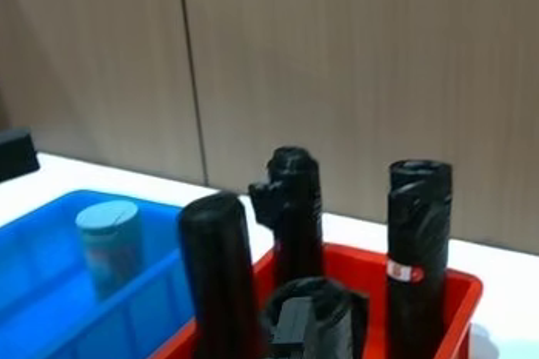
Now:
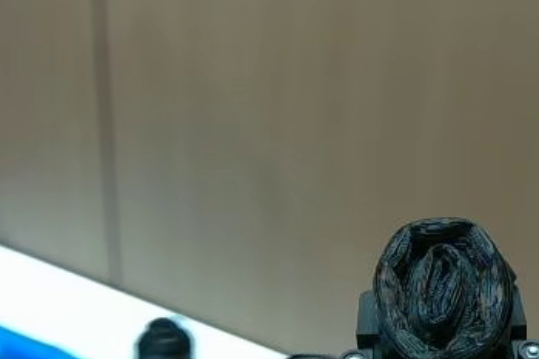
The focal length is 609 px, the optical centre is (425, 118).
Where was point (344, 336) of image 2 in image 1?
hidden
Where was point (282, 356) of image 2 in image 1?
[366, 223]
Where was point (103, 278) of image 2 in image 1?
[196, 179]
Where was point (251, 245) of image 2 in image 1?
[331, 125]
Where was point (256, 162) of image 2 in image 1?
[331, 47]
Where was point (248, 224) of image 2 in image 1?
[327, 105]
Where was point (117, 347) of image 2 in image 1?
hidden
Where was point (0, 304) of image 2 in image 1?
hidden
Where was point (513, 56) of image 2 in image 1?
out of view
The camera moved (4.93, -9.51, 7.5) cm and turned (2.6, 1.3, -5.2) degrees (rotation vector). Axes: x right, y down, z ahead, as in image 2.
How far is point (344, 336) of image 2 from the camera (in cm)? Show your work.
In image 1: hidden, so can't triangulate
Depth by eye: about 56.7 cm
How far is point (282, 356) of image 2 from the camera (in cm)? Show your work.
In image 1: (366, 223)
Lens distortion: small
Without the rotation = (366, 223) rotated by (-2.6, -1.3, 5.2) degrees = (341, 245)
Disparity in y = 245 - 356 = -111 px
Pixels from centre = 245 - 118 = 127 px
Depth = (focal length * move down - pixels from centre * move ahead) / disparity = (609 * (-9.51) - 127 * 7.5) / (-111) = (-5791.59 - 952.5) / (-111) = -6744.09 / (-111) = 60.8 cm
